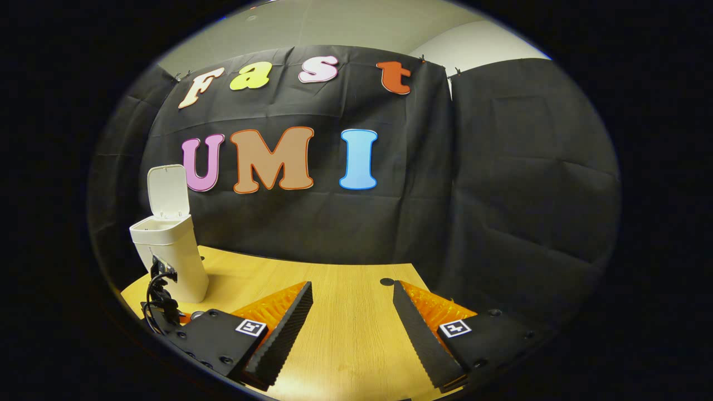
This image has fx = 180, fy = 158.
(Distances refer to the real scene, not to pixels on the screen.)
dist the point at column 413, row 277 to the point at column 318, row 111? ~84.7 centimetres
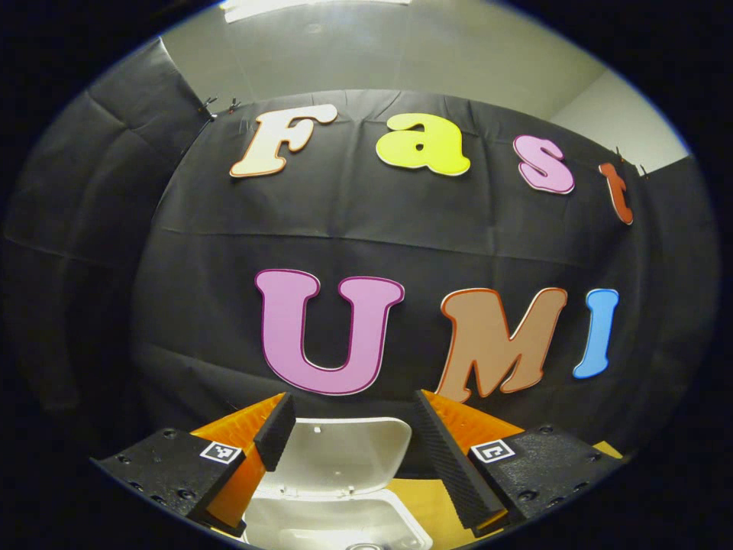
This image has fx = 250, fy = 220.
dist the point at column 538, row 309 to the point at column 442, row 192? ~35.6 centimetres
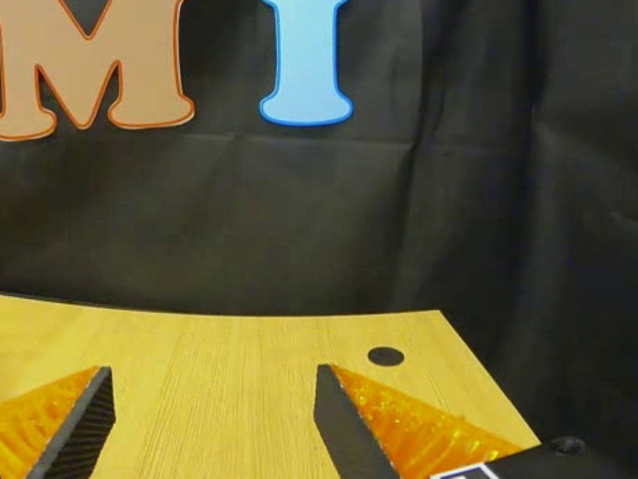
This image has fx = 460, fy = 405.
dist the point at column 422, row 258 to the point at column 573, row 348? ~37.8 centimetres
